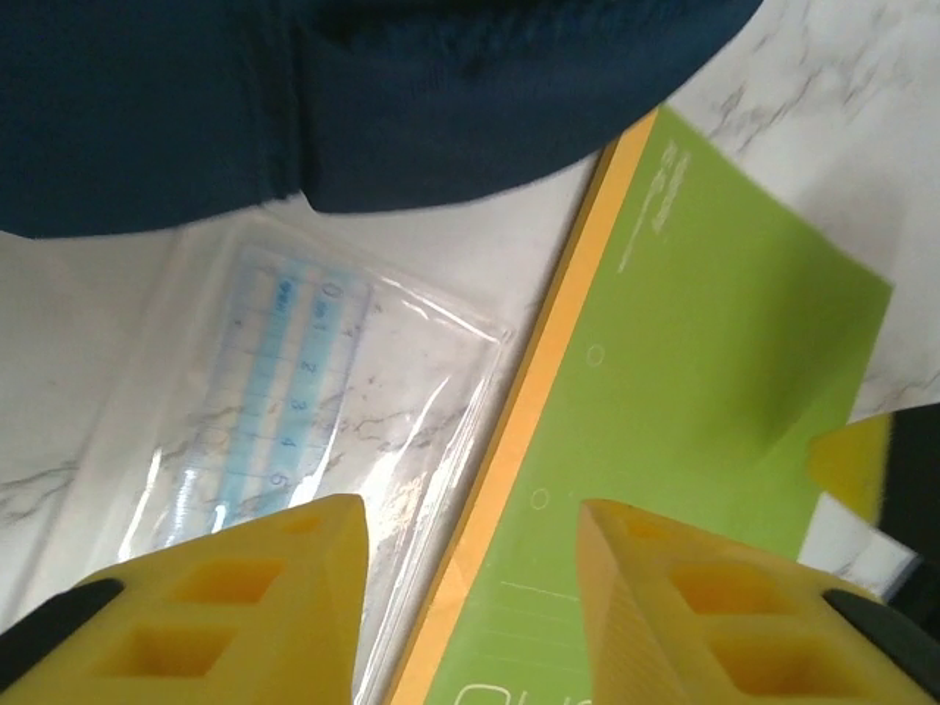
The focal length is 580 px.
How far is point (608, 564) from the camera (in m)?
0.075
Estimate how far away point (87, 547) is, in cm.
12.8
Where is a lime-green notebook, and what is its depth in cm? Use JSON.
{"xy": [716, 348], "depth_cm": 20.6}
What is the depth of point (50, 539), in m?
0.125
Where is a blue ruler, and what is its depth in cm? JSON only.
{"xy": [279, 378], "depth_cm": 14.3}
